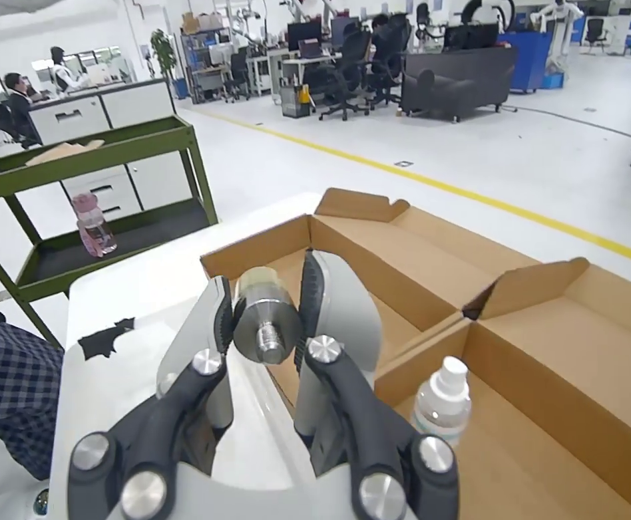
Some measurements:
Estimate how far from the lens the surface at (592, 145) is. Roughly 2431 mm from the viewpoint.
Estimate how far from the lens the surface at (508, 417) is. Roughly 321 mm from the viewpoint.
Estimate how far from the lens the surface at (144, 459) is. Roughly 57 mm from the viewpoint.
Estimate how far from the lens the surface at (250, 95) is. Roughly 5394 mm from the viewpoint.
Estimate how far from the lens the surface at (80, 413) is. Roughly 310 mm from the viewpoint.
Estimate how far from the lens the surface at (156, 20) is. Roughly 5025 mm from the viewpoint.
